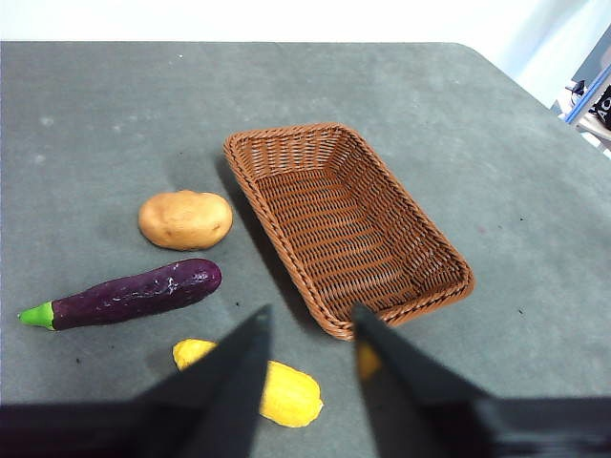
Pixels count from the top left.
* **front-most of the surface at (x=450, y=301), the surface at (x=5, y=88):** the surface at (x=450, y=301)
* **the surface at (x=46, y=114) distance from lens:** 22 inches
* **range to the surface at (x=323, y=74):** 32 inches
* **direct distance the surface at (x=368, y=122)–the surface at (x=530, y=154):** 13 inches
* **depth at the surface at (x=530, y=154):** 32 inches
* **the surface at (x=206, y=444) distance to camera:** 4 inches
